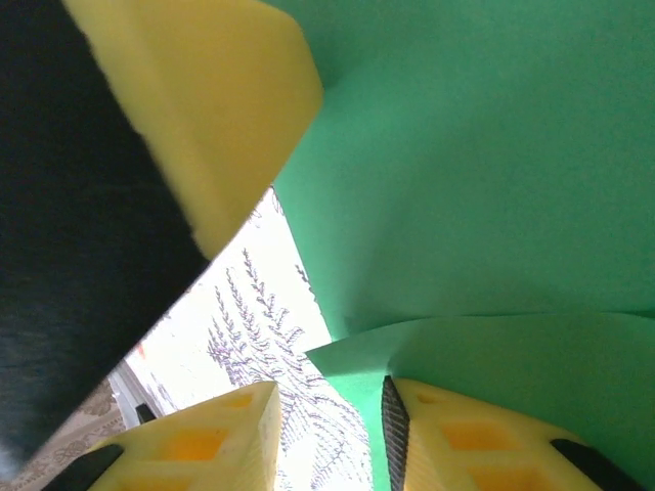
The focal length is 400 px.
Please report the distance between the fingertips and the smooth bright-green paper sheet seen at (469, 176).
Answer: 59 millimeters.
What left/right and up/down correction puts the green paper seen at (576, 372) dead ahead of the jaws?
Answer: 37 millimeters to the right and 28 millimeters up.
